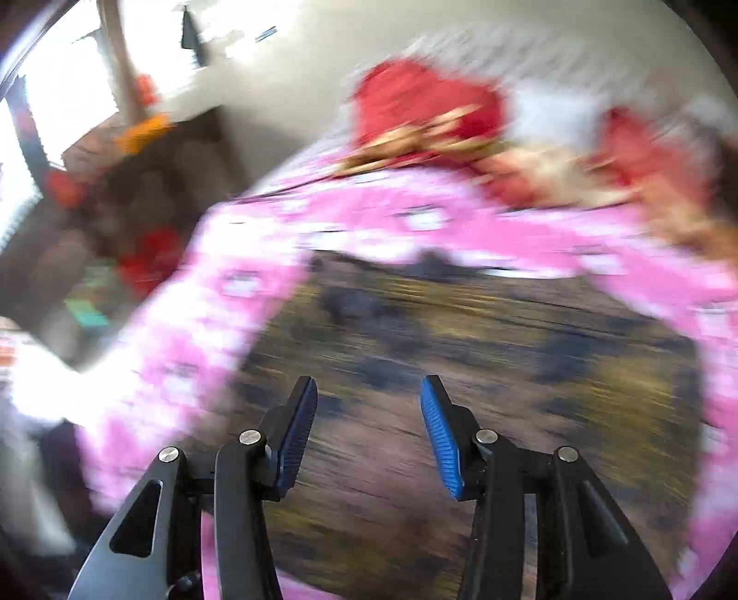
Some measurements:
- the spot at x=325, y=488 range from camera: 173 millimetres
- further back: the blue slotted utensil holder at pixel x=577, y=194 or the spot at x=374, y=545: not found
